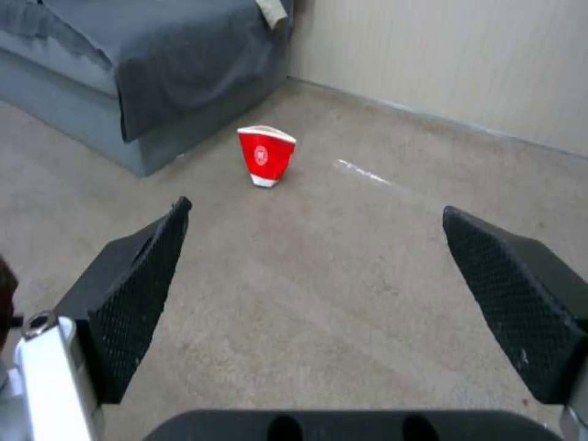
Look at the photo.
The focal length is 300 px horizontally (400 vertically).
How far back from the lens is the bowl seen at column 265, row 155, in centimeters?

About 76.0 centimetres.

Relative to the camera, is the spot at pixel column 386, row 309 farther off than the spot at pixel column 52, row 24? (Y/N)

N.

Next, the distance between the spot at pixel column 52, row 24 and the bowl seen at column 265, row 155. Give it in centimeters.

About 53.3 centimetres.

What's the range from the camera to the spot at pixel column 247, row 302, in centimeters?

About 55.0 centimetres.

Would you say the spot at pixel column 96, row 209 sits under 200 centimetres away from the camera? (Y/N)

Y.

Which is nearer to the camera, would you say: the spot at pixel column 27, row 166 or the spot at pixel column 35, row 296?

The spot at pixel column 35, row 296.

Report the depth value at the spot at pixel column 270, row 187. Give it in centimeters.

About 78.6 centimetres.

